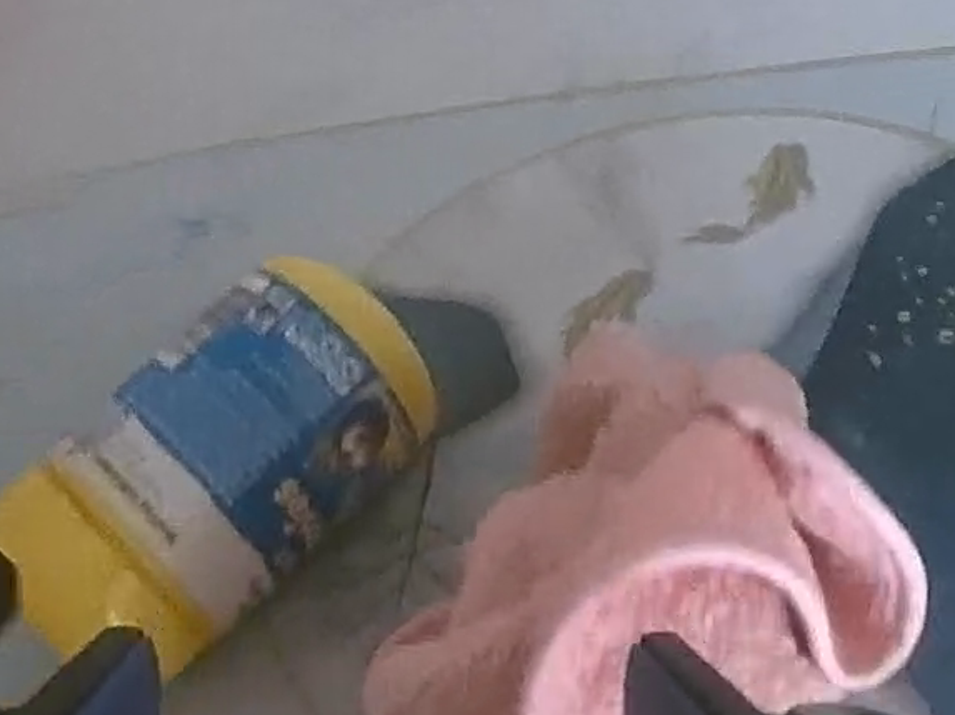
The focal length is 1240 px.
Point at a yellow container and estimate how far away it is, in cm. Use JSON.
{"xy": [299, 399], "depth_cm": 27.3}
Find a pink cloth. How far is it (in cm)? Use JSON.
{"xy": [687, 505], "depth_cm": 19.6}
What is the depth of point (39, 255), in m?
0.452
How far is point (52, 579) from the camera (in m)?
0.263
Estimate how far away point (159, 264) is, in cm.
42.5
